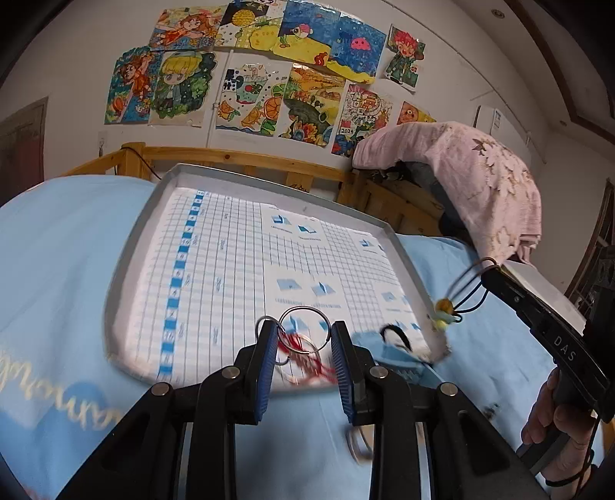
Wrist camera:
Say which is more distant from the camera: point <238, 75> or point <200, 398>.
point <238, 75>
Say which is more distant from the camera: point <157, 338> or point <383, 148>.
point <383, 148>
Say which is more distant from the camera: point <334, 400> or point <481, 332>.
point <481, 332>
Check whether the distance from the camera to point <502, 312> is below 70 cm. Answer yes or no.
Yes.
